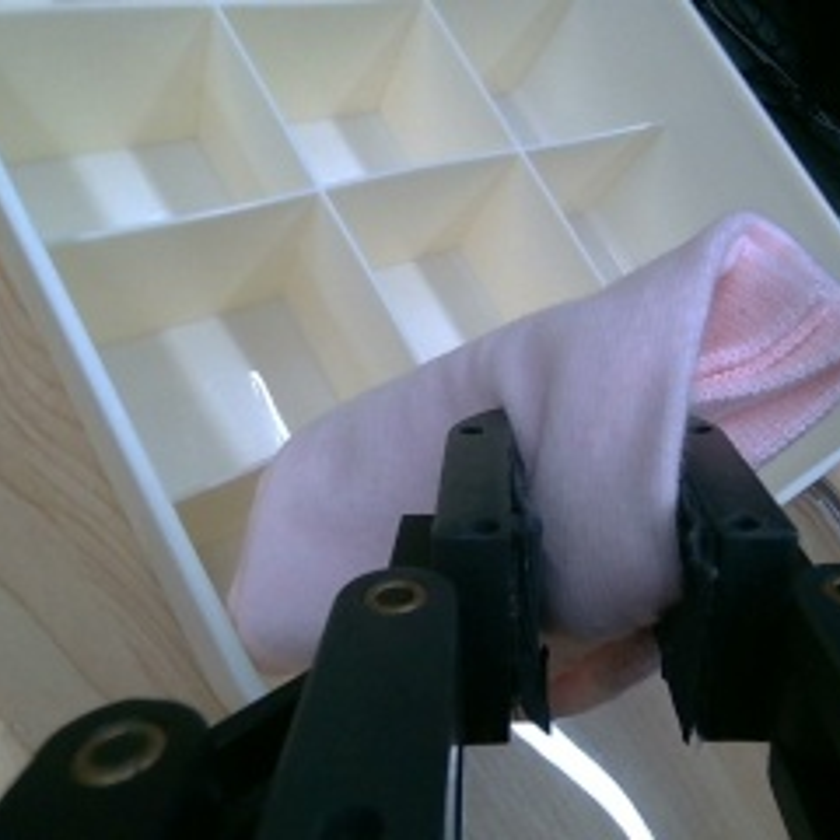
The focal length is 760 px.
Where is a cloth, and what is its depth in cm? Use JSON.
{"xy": [729, 337], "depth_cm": 10.9}
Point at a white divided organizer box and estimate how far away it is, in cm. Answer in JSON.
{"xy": [299, 183], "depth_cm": 18.4}
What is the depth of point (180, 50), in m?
0.191
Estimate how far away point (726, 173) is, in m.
0.235
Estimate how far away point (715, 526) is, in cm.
7.5
